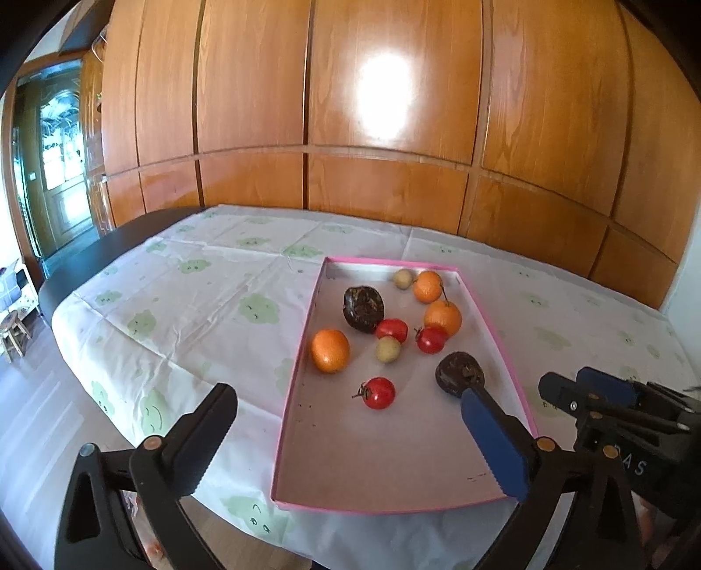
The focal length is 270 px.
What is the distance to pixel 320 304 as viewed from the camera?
0.31m

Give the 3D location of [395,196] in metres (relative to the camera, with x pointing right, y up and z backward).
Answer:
(0.105, 0.242, -0.556)

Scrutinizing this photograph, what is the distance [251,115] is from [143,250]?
41.8cm

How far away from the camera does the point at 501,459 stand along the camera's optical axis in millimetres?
61

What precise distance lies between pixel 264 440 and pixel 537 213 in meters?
0.64

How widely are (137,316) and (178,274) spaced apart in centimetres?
11.2

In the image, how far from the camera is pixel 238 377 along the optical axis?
0.22 metres

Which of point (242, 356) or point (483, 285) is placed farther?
point (483, 285)

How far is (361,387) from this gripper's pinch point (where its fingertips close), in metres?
0.08

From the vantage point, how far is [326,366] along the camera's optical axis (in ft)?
0.72

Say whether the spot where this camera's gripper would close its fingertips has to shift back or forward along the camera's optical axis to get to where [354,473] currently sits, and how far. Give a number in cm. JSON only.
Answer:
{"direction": "forward", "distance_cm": 3.1}

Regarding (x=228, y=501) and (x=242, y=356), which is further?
(x=242, y=356)

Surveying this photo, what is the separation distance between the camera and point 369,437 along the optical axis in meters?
0.18

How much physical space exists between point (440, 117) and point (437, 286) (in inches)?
15.19

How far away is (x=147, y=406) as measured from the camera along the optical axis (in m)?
0.18

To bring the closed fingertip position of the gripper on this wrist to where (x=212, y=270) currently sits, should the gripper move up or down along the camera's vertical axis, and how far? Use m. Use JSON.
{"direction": "up", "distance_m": 0.089}

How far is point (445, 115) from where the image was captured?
0.42 m

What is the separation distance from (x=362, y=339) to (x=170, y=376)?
0.20 metres

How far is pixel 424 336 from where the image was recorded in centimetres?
24.9

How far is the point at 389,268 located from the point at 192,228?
46.9 cm

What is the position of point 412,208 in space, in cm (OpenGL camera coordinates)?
(14.3, 21.7, -56.1)

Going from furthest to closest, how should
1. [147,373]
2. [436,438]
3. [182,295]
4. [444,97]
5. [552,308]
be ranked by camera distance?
[444,97] → [552,308] → [182,295] → [147,373] → [436,438]

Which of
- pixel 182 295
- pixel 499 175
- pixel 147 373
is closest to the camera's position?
pixel 147 373

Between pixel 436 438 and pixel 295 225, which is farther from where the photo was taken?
pixel 295 225

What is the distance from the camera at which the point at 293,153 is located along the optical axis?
56.2 centimetres

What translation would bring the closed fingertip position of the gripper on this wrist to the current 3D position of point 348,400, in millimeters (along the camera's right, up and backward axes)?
(0, -43, -81)

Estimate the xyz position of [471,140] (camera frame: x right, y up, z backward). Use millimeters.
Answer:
(251, 337, -432)
